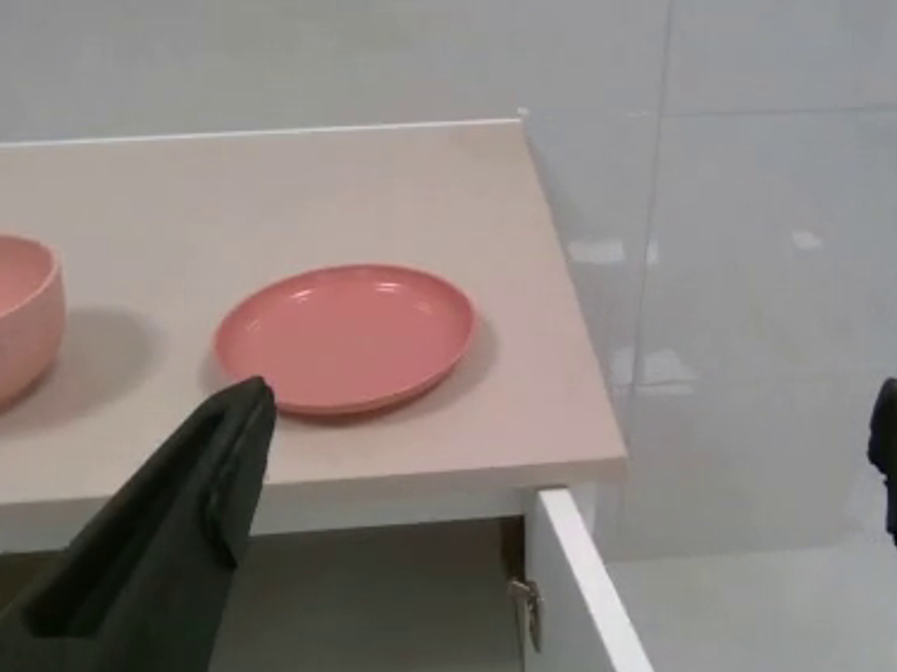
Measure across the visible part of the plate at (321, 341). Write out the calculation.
Real size ≈ 16.6 cm
Edges: (213, 341), (471, 341)
Size in pixels = 471 − 213 = 258 px
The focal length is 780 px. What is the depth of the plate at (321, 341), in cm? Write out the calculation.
Distance = focal length × real size / size in pixels = 780 × 16.6 / 258 = 50.2 cm
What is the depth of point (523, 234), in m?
0.64
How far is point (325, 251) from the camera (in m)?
0.63
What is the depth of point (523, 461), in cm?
43.3
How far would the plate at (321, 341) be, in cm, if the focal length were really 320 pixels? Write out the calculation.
Distance = focal length × real size / size in pixels = 320 × 16.6 / 258 = 20.6 cm
